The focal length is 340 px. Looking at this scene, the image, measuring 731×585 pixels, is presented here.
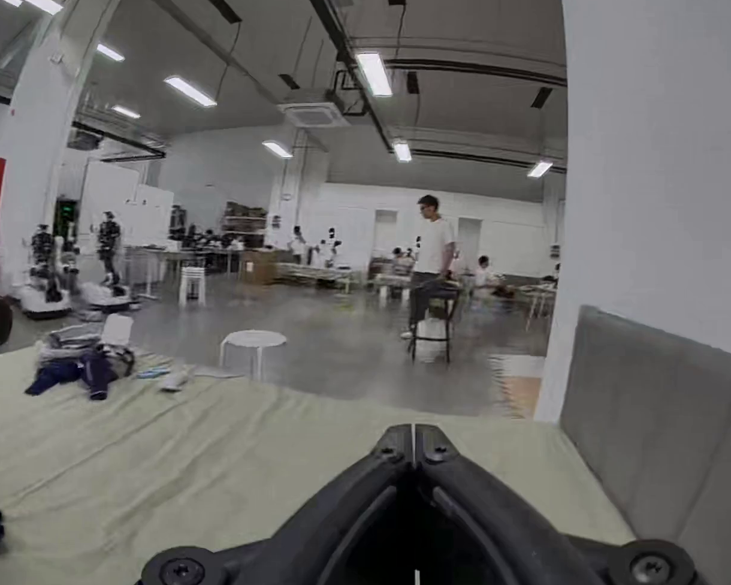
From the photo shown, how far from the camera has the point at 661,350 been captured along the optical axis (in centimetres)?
46.1

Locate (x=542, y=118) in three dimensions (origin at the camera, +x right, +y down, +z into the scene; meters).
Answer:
(4.732, -4.811, 7.664)

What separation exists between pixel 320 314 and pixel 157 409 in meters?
4.305

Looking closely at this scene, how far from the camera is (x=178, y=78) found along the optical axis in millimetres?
4475

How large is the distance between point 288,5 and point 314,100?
2.177m

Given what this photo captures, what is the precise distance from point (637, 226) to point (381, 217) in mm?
7748

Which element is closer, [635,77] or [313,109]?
[635,77]

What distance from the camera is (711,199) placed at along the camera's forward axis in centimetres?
37.9

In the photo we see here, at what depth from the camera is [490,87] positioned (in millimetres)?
6924

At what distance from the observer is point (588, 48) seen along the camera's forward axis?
932 millimetres

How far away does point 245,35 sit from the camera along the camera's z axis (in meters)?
5.798

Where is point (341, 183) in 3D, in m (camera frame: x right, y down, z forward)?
(-0.666, -2.770, 8.465)

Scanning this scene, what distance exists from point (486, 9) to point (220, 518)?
22.480ft

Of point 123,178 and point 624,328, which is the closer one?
point 624,328

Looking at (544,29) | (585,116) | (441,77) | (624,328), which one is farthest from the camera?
(441,77)

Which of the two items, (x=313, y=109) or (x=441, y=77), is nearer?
(x=313, y=109)

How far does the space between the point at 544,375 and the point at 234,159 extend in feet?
32.620

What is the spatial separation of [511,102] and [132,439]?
31.191ft

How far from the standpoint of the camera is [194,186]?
9.222 metres

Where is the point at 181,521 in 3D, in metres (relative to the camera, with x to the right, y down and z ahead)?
(-0.329, 0.388, 0.453)

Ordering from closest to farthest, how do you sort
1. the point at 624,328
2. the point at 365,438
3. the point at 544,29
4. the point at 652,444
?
the point at 652,444
the point at 624,328
the point at 365,438
the point at 544,29

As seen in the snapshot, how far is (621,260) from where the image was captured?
2.492 feet

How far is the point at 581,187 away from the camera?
1.103m
